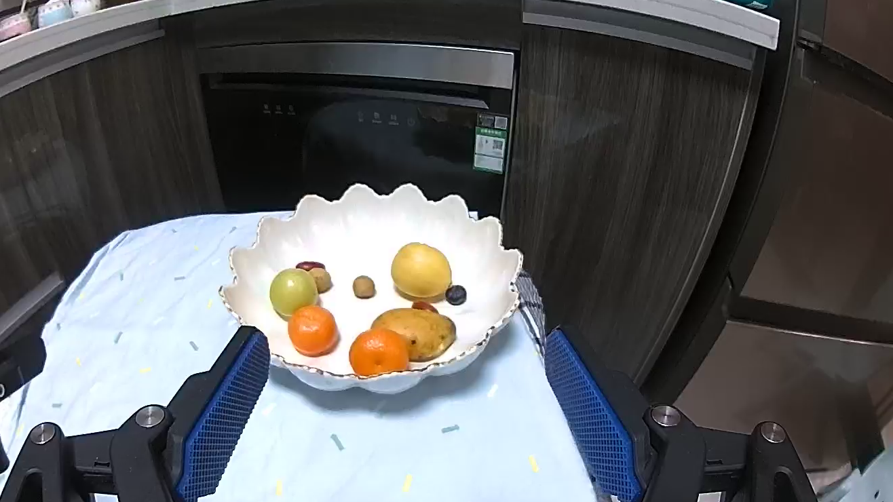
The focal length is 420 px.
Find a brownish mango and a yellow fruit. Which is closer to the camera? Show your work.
Brownish mango: at (414, 334), depth ≈ 34.8 cm
Yellow fruit: at (421, 269), depth ≈ 40.8 cm
Compare the depths: 34.8 < 40.8
Closer to the camera: brownish mango
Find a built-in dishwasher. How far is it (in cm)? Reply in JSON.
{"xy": [360, 136], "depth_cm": 65.3}
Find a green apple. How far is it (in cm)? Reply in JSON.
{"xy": [294, 292], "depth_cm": 38.9}
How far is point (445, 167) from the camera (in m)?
0.624
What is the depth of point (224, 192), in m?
0.857
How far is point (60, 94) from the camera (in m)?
0.482
